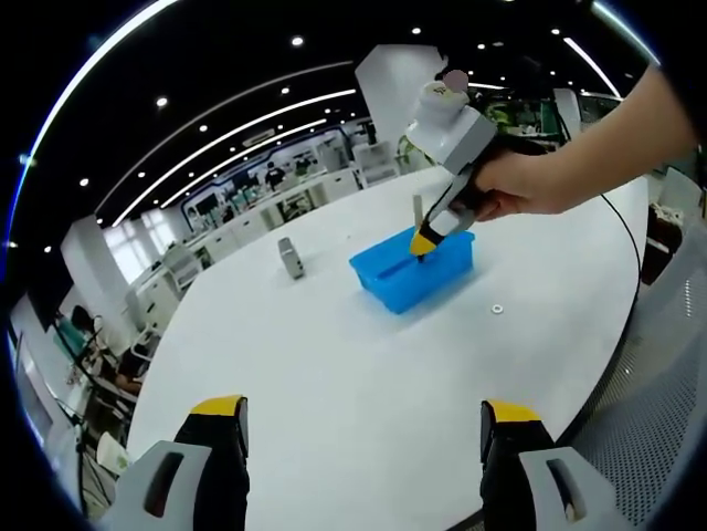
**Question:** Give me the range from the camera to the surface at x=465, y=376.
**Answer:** About 20.6 centimetres.

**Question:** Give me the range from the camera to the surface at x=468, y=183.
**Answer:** About 17.7 centimetres.

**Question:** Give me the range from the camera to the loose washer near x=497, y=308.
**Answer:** About 26.0 centimetres.

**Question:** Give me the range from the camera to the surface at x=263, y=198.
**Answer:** About 471.8 centimetres.

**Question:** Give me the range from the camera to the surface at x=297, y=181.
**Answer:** About 433.1 centimetres.

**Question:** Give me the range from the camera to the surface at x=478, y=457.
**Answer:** About 13.7 centimetres.

